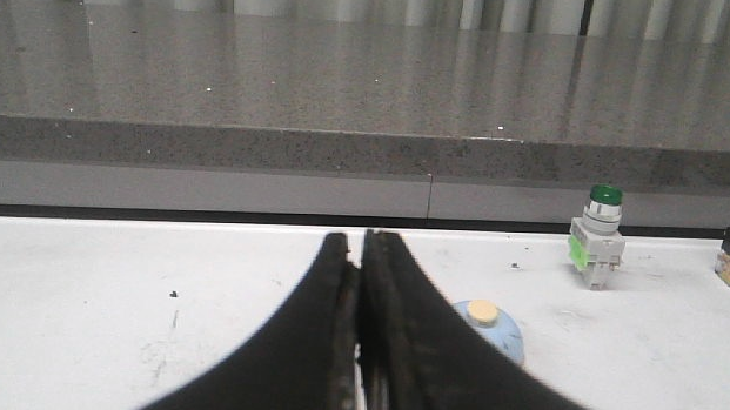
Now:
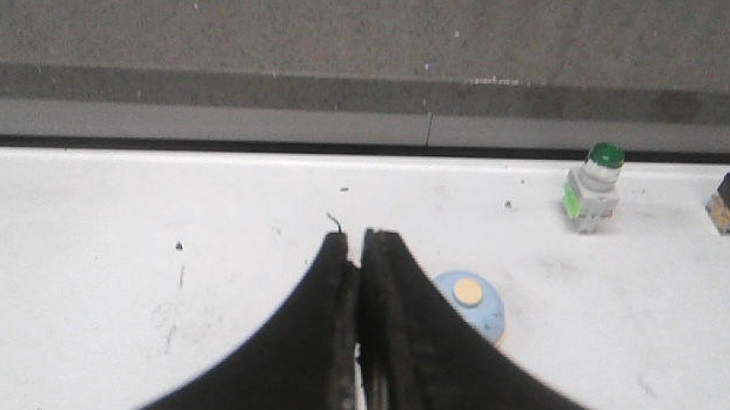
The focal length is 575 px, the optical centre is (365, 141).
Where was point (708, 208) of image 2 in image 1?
[716, 271]
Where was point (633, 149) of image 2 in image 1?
[631, 224]
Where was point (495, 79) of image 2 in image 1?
[491, 137]
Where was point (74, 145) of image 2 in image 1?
[74, 214]
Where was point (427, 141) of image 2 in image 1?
[428, 213]
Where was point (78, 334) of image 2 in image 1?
[57, 366]
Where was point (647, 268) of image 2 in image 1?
[666, 318]
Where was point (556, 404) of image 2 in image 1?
on the gripper
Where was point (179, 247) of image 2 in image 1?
[173, 295]
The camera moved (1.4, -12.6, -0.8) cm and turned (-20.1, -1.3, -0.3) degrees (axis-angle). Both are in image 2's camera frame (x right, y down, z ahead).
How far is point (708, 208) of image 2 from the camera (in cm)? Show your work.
In image 1: (716, 271)
Lens distortion: small
Corrected for the turn = (716, 271) rotated by (20.1, 1.3, 0.3) degrees = (728, 69)
Parallax in y = 69 - 208 = -139 px
Pixels from centre = 69 - 141 = -72 px
Depth = (focal length × move down - pixels from centre × move ahead) / parallax = (575 × (-12.6) - (-72) × (-0.8)) / (-139) = (-7245 - 57.6) / (-139) = -7302.6 / (-139) = 52.5 cm
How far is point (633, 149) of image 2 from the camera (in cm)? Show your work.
In image 1: (631, 224)
Lens distortion: small
Corrected for the turn = (631, 224) rotated by (20.1, 1.3, 0.3) degrees = (650, 21)
Parallax in y = 21 - 149 = -128 px
Pixels from centre = 21 - 141 = -120 px
Depth = (focal length × move down - pixels from centre × move ahead) / parallax = (575 × (-12.6) - (-120) × (-0.8)) / (-128) = (-7245 - 96) / (-128) = -7341 / (-128) = 57.4 cm
